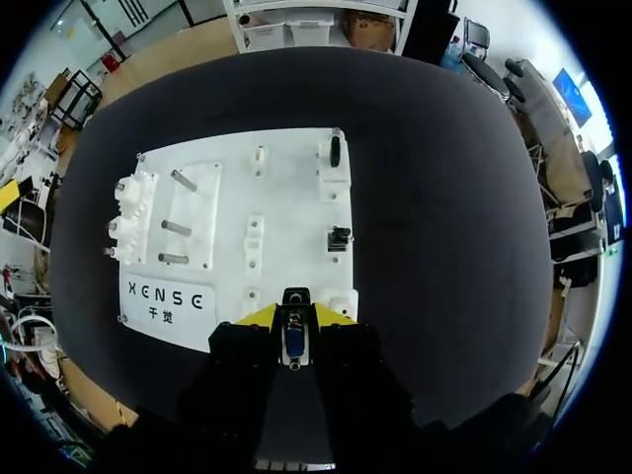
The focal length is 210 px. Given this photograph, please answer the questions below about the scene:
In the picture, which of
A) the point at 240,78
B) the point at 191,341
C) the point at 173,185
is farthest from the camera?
the point at 240,78

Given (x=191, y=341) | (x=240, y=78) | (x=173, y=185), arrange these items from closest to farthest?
(x=191, y=341)
(x=173, y=185)
(x=240, y=78)

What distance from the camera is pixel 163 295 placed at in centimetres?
19.0

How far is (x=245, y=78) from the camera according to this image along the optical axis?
25.9cm

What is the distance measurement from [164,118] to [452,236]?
0.453 meters

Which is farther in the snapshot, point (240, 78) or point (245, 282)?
point (240, 78)

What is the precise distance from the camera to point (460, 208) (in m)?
0.208

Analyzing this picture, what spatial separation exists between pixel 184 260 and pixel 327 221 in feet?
0.491

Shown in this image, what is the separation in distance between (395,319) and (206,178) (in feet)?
0.833

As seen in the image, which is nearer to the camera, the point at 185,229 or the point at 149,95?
the point at 185,229

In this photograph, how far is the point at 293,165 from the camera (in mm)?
215

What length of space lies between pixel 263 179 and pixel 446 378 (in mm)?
334

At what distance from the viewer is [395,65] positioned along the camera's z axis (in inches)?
10.25

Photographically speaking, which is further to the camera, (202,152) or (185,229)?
(202,152)

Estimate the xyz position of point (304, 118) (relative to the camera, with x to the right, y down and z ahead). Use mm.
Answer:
(0, -140, 236)

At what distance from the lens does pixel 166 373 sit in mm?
178

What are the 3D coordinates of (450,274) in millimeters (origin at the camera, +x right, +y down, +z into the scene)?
(168, 50, 194)

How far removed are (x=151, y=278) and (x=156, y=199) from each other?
0.098 meters

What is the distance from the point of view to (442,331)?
18.2 cm

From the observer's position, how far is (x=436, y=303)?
189 mm

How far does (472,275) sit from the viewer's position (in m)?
0.192

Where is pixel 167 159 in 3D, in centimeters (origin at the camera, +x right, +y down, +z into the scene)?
(-18.5, -9.7, 22.6)

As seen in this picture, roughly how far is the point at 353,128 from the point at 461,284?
0.232 m
